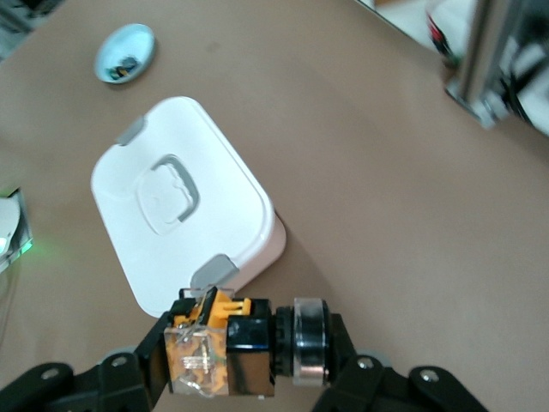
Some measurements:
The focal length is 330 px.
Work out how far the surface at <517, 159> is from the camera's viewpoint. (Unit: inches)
About 18.9 inches from the camera.
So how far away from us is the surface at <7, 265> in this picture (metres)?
0.814 metres.
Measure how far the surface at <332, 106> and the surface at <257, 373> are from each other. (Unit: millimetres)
Around 565 millimetres.
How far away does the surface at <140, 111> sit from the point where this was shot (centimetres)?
That's 81.5 centimetres.
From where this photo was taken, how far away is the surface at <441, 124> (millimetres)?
Its depth is about 538 millimetres.
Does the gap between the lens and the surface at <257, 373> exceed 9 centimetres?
yes
